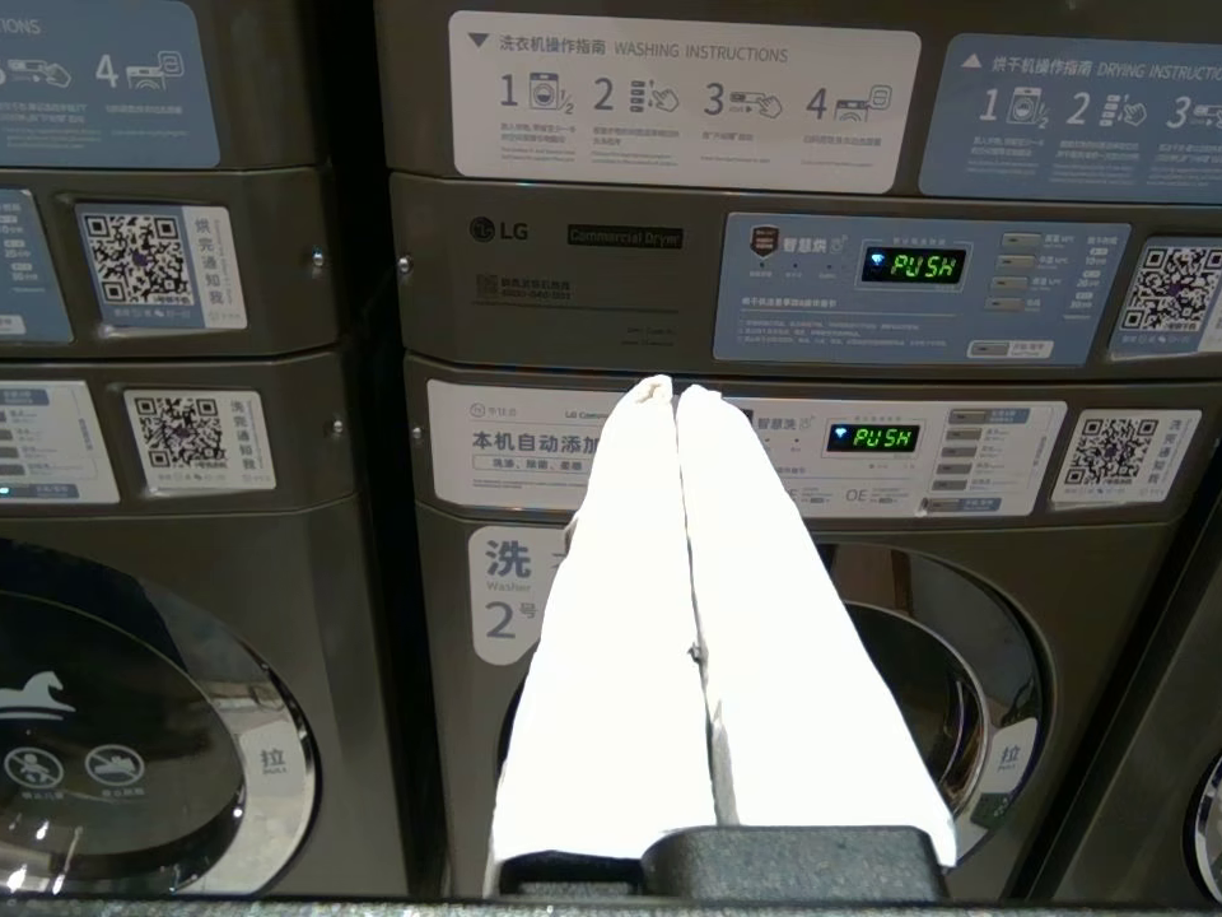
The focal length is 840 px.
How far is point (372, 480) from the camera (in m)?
0.720
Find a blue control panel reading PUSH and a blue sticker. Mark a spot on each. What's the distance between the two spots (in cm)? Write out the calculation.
Blue control panel reading PUSH: at (854, 291), depth ≈ 57.5 cm
Blue sticker: at (1081, 119), depth ≈ 52.8 cm
Gap across the image ≈ 16.5 cm
Depth gap = 57.5 − 52.8 = 4.7 cm
Distance = √(gap across the image² + depth gap²) = √(16.5² + 4.7²) = 17.2 cm
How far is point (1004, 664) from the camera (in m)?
0.782
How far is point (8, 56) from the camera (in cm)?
49.2
